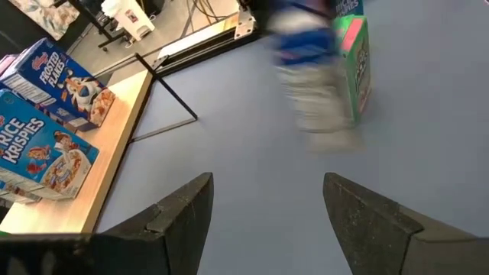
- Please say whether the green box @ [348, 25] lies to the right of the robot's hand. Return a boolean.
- True
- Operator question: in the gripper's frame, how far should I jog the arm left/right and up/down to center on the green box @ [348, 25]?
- Shift 108mm to the right and 83mm up.
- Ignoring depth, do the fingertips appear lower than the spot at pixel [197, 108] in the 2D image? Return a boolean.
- True.
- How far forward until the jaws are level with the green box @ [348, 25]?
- Estimated 219mm.
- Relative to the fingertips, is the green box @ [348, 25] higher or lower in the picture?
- In the picture, the green box @ [348, 25] appears higher than the fingertips.
